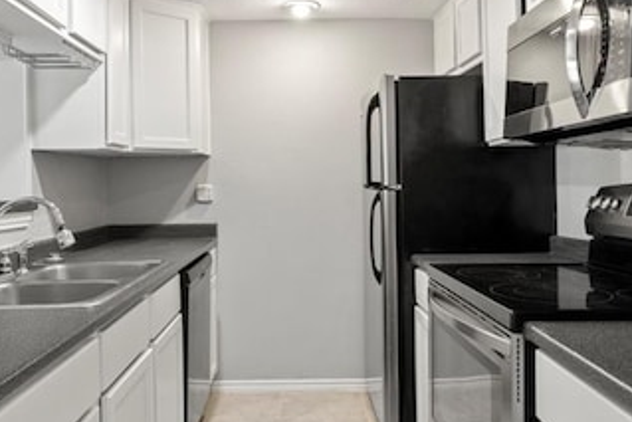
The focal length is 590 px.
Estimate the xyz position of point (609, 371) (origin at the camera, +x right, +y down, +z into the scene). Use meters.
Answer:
(0.48, 0.26, 1.00)

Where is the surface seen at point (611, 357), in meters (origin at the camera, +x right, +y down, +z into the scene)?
(0.52, 0.26, 1.07)

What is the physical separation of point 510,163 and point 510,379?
1.39m

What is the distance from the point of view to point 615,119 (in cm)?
151

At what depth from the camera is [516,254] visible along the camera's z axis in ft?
8.37

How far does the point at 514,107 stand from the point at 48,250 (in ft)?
6.48

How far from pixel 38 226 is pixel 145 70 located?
0.95m

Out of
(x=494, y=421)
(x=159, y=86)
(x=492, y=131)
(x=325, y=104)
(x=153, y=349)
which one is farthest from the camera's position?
(x=325, y=104)

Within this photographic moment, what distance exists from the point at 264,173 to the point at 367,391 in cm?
138

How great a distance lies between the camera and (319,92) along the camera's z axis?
349 centimetres

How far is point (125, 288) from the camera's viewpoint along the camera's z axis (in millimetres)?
1788

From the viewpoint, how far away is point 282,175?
3517 millimetres

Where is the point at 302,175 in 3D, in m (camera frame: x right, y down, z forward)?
(-0.09, -0.22, 3.52)

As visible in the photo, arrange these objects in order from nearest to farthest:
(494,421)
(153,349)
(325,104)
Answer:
1. (494,421)
2. (153,349)
3. (325,104)

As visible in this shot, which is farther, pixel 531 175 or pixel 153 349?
pixel 531 175

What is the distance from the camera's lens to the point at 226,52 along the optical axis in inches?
136

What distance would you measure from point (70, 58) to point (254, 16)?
4.19 feet

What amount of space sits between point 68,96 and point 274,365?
1.94 meters

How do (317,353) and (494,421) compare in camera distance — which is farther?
(317,353)

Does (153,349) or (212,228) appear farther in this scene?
(212,228)

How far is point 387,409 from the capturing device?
2.75 metres

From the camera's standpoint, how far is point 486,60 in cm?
254

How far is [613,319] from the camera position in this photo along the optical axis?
4.39ft
